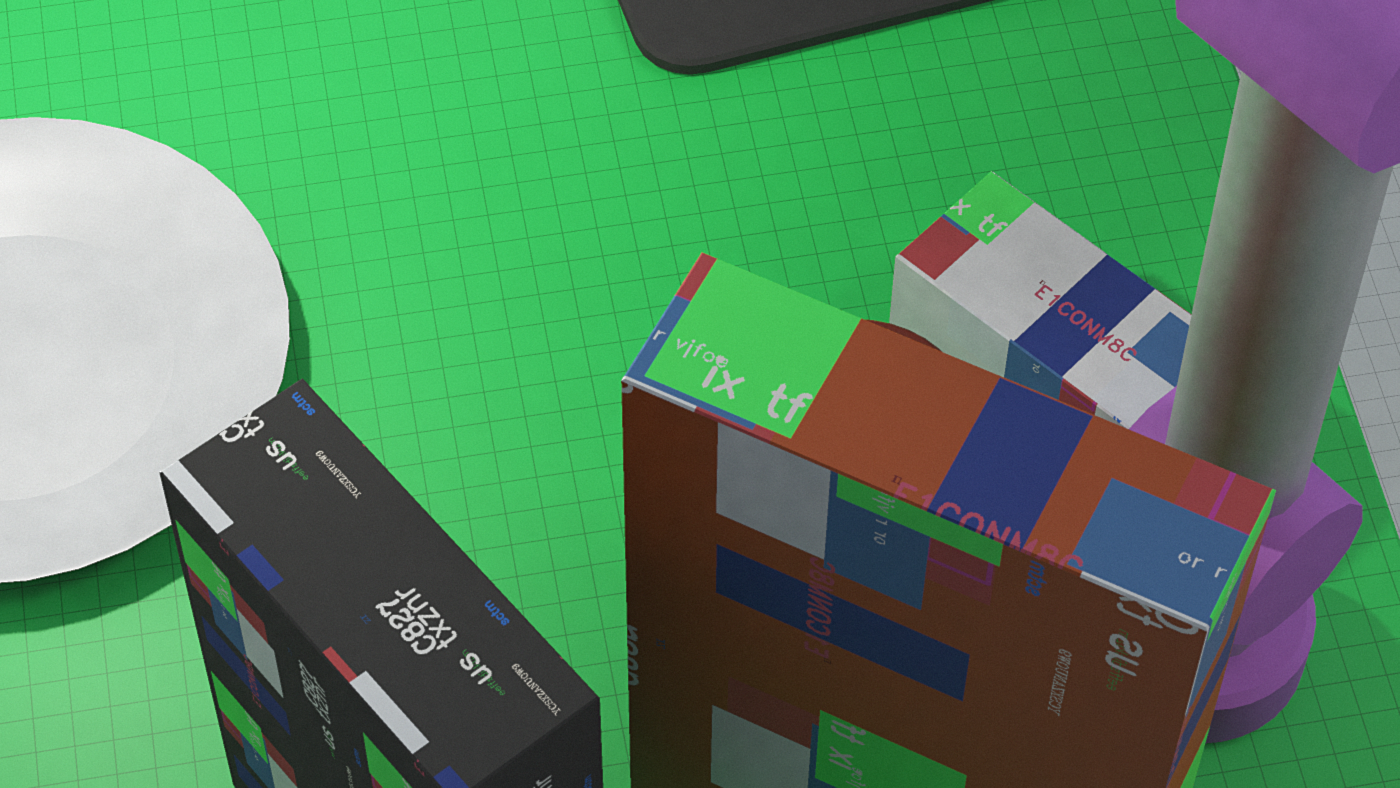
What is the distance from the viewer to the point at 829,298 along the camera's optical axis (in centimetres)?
143.2

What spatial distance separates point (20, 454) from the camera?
1.381 meters

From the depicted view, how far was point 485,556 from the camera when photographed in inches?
53.56

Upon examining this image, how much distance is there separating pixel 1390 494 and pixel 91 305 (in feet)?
4.113

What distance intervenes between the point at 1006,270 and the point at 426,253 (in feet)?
0.832

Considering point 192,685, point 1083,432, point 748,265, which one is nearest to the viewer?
point 1083,432

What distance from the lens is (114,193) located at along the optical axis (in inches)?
56.85

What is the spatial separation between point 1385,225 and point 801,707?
1.491 meters

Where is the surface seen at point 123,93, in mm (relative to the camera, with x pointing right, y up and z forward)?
(-253, 132, 1490)

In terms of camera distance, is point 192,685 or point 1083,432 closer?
point 1083,432

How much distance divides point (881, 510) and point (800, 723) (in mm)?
158

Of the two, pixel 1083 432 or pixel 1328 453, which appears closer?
pixel 1083 432

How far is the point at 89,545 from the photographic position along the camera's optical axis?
1.340 meters

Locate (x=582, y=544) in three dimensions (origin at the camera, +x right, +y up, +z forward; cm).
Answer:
(-4.7, -6.1, 136.4)

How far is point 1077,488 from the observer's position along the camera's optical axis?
102.8cm

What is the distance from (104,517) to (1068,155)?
44.3 centimetres

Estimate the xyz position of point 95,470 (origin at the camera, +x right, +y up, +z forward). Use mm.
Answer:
(-245, -31, 1377)

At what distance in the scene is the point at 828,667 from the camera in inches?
44.50

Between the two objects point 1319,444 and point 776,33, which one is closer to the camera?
point 1319,444

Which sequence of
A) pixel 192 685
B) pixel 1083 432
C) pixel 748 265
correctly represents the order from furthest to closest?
pixel 748 265, pixel 192 685, pixel 1083 432

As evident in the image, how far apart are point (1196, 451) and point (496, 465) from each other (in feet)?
1.063

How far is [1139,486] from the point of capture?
102.8 centimetres

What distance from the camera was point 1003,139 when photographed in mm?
1479
